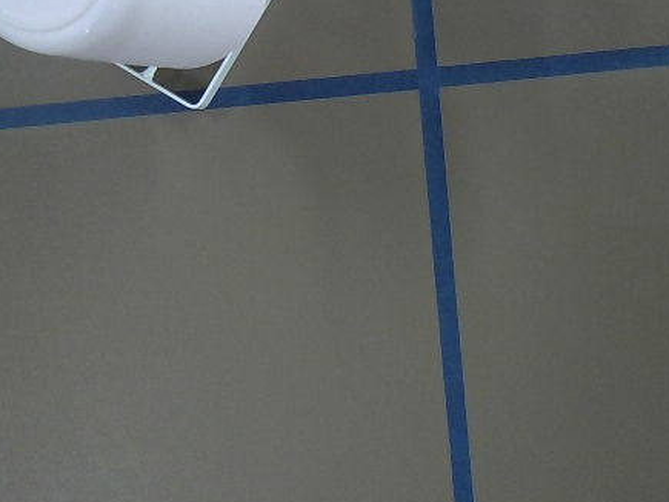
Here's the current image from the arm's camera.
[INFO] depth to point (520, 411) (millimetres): 366
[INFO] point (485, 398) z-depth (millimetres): 366
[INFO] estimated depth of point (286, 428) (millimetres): 372
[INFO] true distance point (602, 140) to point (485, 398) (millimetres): 142
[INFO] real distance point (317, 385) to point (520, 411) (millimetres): 104
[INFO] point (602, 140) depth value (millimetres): 344
